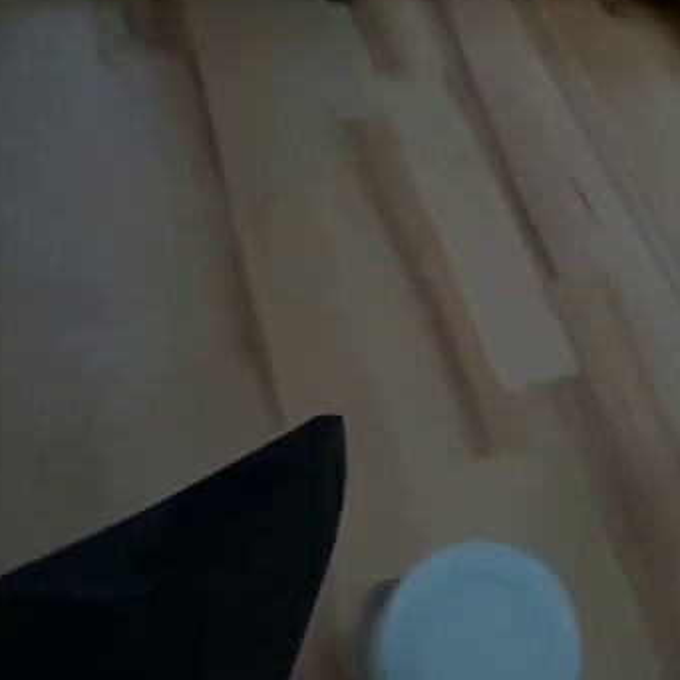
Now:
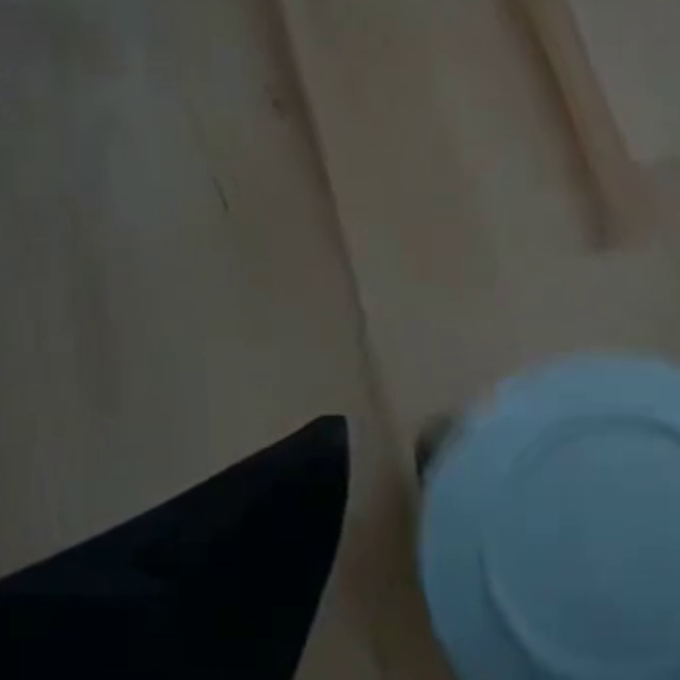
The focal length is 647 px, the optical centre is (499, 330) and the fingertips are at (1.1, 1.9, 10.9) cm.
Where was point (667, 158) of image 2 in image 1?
[527, 387]
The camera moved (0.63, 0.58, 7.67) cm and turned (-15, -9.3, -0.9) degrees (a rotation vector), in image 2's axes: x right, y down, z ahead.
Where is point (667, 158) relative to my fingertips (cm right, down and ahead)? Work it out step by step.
In image 1: (527, 387)
Lens distortion: small
Without the rotation = (527, 387) rotated by (15, 9.3, 0.9) degrees = (636, 217)
Parallax in y = 217 - 158 = 59 px
Pixels from centre = 217 - 330 = -113 px
Depth = (focal length * move down - pixels from centre * move ahead) / parallax = (647 * 0.58 - (-113) * 7.67) / 59 = (375.26 - (-866.71)) / 59 = 1241.97 / 59 = 21.1 cm
Right of the camera = (x - centre x) * depth / focal length = (667 - 499) * 21.1 / 647 = 5.5 cm
Down from the camera = (y - centre y) * depth / focal length = (158 - 330) * 21.1 / 647 = -5.6 cm
From the fingertips = (right, down, depth) - fingertips = (5.5, -5.6, 21.1) - (1.1, 1.9, 10.9) = (4.4, -7.5, 10.2) cm
Between the fingers? no
